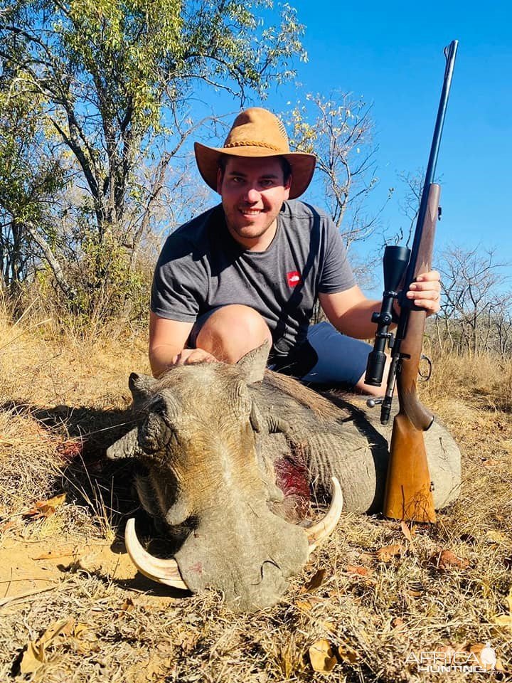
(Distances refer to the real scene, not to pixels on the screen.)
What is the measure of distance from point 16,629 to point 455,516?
6.65 feet

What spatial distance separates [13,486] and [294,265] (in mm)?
2138

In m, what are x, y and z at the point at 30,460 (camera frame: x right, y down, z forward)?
(-1.27, 0.67, 2.92)

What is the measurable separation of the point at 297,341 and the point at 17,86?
337 inches

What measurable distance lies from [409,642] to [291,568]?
0.42m

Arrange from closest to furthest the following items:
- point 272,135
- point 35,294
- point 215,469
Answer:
1. point 215,469
2. point 272,135
3. point 35,294

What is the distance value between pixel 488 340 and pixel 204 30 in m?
13.6

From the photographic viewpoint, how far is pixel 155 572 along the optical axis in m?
1.71

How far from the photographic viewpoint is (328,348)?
3553 mm

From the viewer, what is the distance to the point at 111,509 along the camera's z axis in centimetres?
252

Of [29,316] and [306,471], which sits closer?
[306,471]

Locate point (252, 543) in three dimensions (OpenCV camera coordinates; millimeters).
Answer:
(-13, 647, 1664)

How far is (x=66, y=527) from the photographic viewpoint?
253 cm

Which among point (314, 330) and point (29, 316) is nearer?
point (314, 330)

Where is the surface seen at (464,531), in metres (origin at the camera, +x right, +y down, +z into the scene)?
(0.99, 0.90, 2.46)

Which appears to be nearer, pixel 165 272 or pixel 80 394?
pixel 165 272

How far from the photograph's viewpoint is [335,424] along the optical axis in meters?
2.74

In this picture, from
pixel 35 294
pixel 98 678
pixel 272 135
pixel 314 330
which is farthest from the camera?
pixel 35 294

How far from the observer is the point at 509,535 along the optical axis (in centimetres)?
251

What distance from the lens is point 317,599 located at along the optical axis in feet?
5.88

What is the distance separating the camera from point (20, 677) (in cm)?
149

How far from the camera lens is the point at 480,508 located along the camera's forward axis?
274 cm

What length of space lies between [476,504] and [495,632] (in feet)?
3.74
